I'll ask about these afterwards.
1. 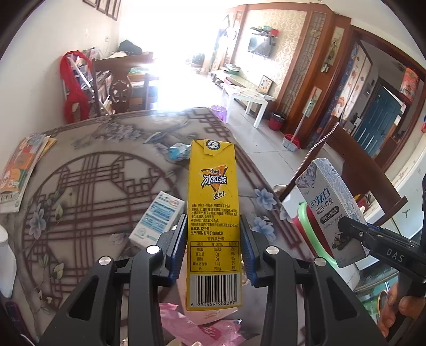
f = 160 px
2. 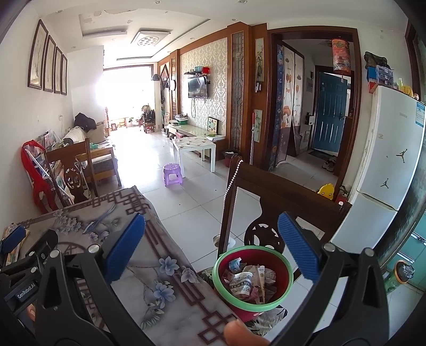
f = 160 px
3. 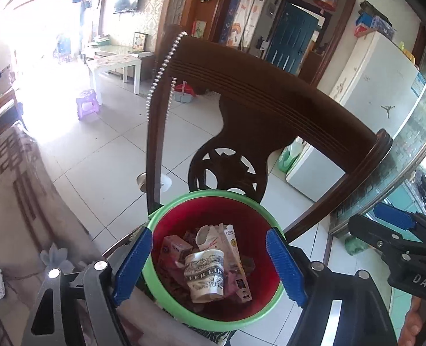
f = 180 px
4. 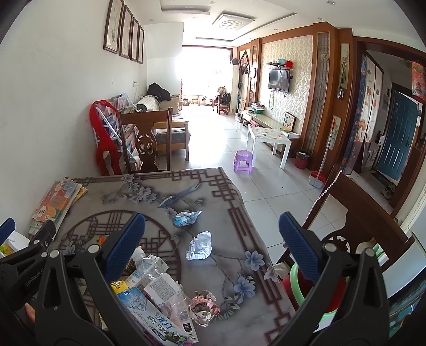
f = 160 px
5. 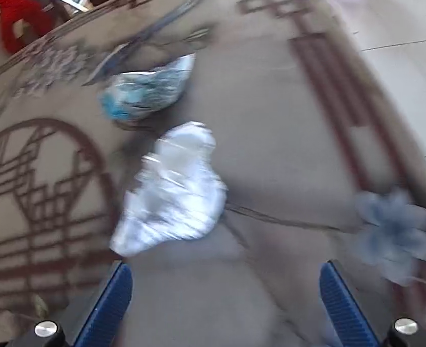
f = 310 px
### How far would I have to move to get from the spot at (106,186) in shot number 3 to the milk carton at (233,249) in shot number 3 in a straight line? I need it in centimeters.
104.1 centimetres.

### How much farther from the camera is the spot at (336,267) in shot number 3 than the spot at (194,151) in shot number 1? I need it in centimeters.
88.8 centimetres.

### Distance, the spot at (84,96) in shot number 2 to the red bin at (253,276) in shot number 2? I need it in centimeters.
415.8 centimetres.

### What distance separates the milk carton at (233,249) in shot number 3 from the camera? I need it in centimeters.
30.3 centimetres.

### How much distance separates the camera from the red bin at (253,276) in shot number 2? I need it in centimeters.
42.6 centimetres.

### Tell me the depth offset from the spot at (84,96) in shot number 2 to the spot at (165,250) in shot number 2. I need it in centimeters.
-214.6 centimetres.

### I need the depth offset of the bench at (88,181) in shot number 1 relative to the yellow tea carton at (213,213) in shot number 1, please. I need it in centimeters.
20.6 centimetres.

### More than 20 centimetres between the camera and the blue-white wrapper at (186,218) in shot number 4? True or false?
True.

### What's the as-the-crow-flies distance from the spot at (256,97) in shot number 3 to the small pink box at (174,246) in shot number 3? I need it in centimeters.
30.1 centimetres.

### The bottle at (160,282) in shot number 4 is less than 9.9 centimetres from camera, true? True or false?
False.

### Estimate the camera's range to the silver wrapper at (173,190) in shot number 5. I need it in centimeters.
19.0 centimetres.

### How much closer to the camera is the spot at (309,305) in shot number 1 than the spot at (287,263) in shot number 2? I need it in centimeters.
37.0 centimetres.

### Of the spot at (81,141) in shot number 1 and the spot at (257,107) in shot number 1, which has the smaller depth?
The spot at (81,141) in shot number 1.

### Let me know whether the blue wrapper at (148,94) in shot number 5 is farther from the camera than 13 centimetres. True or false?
True.

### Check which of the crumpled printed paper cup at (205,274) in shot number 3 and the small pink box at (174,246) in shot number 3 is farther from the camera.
The small pink box.

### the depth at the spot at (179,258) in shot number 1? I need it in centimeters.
8.2 centimetres.

